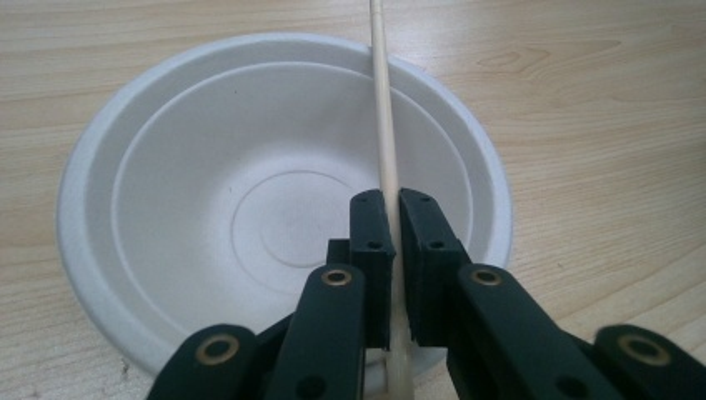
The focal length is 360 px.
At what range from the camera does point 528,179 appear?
0.626 ft

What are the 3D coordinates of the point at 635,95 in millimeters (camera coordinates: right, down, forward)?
(193, -72, 246)

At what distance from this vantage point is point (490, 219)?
11.8 cm

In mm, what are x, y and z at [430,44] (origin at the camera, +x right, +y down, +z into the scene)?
(52, -105, 242)

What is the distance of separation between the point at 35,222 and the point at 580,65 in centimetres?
32.5

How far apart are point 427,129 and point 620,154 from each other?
14.4cm

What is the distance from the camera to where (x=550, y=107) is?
22.5 cm

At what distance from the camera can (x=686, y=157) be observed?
0.219 metres

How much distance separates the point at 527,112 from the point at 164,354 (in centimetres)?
22.1

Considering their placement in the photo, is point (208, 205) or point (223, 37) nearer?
point (208, 205)

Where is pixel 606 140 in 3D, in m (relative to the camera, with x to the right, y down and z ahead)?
(0.153, -0.036, 0.217)

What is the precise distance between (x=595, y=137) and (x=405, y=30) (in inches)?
5.45

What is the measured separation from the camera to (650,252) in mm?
178

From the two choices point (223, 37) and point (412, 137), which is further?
point (223, 37)

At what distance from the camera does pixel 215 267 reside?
0.137 m

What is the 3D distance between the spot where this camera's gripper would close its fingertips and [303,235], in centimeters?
5.0

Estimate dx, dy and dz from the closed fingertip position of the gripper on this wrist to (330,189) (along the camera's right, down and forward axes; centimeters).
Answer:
(-2.0, -1.2, 5.0)

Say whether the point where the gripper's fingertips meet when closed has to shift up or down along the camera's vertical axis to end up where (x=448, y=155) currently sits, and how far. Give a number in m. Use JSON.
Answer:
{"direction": "up", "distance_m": 0.025}

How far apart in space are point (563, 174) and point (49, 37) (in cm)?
29.0

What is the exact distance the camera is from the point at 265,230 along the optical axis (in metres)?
0.150

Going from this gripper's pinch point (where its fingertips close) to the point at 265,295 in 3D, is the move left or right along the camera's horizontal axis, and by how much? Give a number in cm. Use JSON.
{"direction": "left", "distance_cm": 4.3}

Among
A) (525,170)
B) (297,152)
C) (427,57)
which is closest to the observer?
(297,152)

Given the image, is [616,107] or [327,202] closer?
[327,202]

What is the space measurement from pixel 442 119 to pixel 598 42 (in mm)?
223

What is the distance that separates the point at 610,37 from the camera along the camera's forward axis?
282mm

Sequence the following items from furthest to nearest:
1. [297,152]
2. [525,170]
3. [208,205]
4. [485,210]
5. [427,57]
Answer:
[427,57]
[525,170]
[297,152]
[208,205]
[485,210]

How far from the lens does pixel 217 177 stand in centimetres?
15.0
